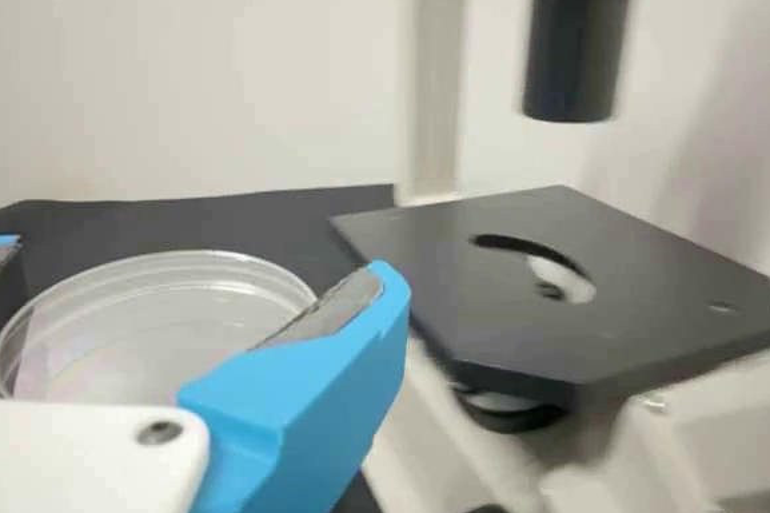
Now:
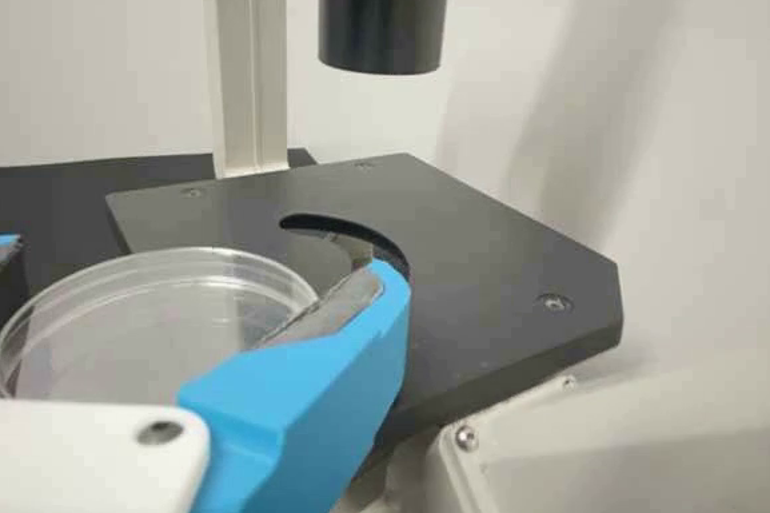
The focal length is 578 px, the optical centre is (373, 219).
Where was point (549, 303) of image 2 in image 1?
[716, 309]
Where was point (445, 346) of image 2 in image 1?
[629, 336]
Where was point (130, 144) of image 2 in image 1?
[288, 178]
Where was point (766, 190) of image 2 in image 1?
out of view
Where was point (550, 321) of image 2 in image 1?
[717, 321]
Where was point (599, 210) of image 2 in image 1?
[752, 234]
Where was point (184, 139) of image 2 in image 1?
[333, 172]
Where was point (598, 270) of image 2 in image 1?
[757, 284]
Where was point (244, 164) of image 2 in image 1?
[425, 194]
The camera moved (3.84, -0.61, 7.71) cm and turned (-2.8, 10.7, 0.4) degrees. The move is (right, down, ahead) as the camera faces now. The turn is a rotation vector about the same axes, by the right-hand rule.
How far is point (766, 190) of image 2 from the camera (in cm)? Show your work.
Match in image 1: out of view, so can't triangulate
Depth by eye ≈ 27.2 cm
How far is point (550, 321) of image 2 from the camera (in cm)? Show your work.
Match in image 1: (717, 321)
Lens distortion: small
Without the rotation = (717, 321) rotated by (2.8, -10.7, -0.4) degrees = (583, 283)
Disparity in y = 283 - 321 = -38 px
Pixels from centre = 283 - 219 = 64 px
Depth = (focal length × move down - pixels from centre × move ahead) / disparity = (578 × (-0.61) - 64 × 7.71) / (-38) = (-352.58 - 493.44) / (-38) = -846.02 / (-38) = 22.3 cm
